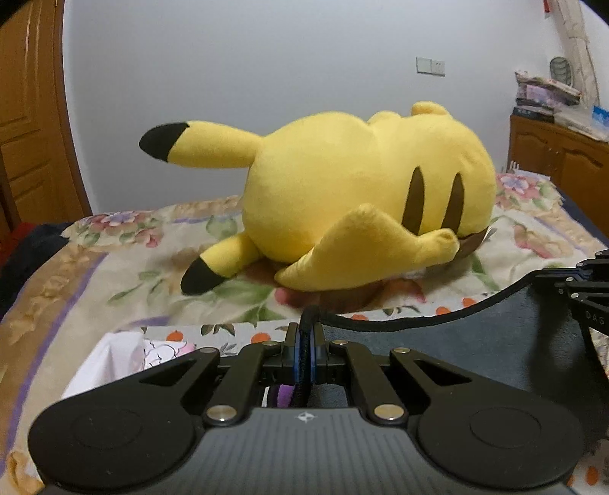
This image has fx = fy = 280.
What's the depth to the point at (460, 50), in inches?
It's roughly 41.1 inches from the lens.
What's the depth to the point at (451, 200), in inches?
It's roughly 13.3 inches from the lens.
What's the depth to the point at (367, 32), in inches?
It's roughly 40.0 inches from the lens.
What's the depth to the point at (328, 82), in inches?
It's roughly 45.6 inches from the lens.
